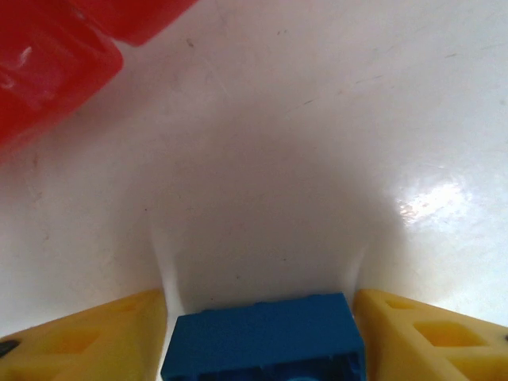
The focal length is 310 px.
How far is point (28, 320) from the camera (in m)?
0.10
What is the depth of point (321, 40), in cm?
7.0
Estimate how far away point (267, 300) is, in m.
0.09
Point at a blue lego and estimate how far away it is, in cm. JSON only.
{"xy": [262, 341], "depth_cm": 7.4}
